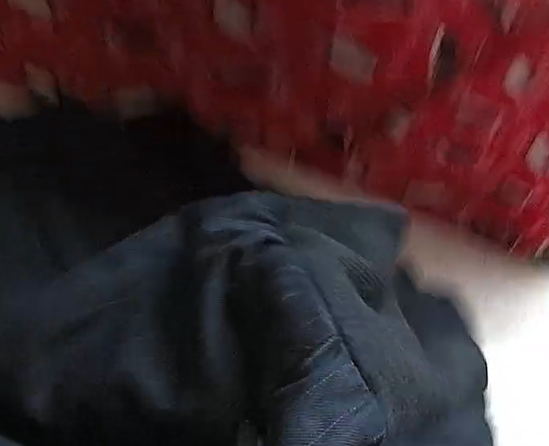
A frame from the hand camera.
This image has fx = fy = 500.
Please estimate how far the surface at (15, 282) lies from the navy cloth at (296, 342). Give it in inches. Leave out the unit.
6.0

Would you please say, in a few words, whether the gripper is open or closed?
Can't tell; no gripper is visible.

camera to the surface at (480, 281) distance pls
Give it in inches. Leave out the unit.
14.8

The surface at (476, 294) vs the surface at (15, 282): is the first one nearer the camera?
no

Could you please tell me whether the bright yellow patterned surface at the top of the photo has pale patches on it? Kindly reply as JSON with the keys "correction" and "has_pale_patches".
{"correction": "The patterned surface at the top is red, not yellow.", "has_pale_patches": true}

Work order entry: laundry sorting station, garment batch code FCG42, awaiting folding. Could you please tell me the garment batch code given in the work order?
The garment batch code is FCG42.

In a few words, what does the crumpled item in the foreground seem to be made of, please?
Woven fabric

